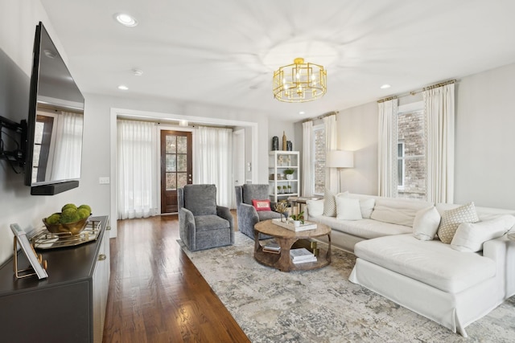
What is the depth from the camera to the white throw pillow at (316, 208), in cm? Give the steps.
Edges: (314, 199), (314, 217)
Physical size across the line of sight ≈ 30.6 cm
Size in the image = 217 - 199 = 18 px
Focal length ≈ 250 px
Depth = focal length · physical size / size in the image = 250 · 30.6 / 18 = 425.0 cm
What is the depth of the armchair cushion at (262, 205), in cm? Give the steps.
Edges: (252, 204), (270, 204)
Physical size across the line of sight ≈ 34.2 cm
Size in the image = 270 - 252 = 18 px
Depth = focal length · physical size / size in the image = 250 · 34.2 / 18 = 475.0 cm
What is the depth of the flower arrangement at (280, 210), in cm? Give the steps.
Edges: (280, 201), (282, 221)
Physical size across the line of sight ≈ 29.5 cm
Size in the image = √((282 - 280)² + (221 - 201)²) = 20 px
Depth = focal length · physical size / size in the image = 250 · 29.5 / 20 = 368.8 cm
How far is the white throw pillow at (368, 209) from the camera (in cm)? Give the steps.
Edges: (367, 198), (367, 218)
Physical size across the line of sight ≈ 33.3 cm
Size in the image = 218 - 198 = 20 px
Depth = focal length · physical size / size in the image = 250 · 33.3 / 20 = 416.2 cm
